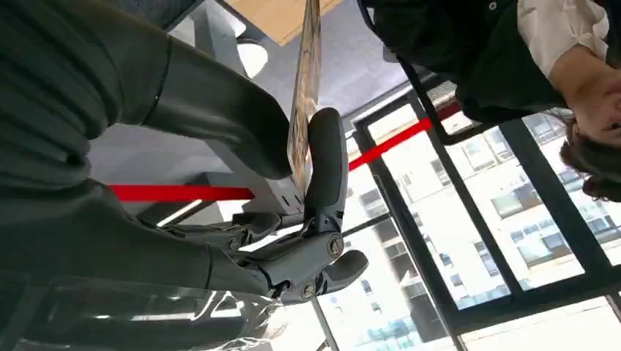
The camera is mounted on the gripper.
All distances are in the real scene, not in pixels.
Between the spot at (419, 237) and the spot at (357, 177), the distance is 0.97 metres.
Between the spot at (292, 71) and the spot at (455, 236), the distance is 2.33 metres.
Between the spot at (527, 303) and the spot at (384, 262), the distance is 1.36 metres.
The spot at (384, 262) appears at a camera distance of 3.55 metres.
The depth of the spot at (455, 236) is 3.21 metres.
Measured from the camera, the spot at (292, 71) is 2.15 metres away.
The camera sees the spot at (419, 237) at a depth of 3.35 metres.
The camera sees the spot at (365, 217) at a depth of 3.66 metres.
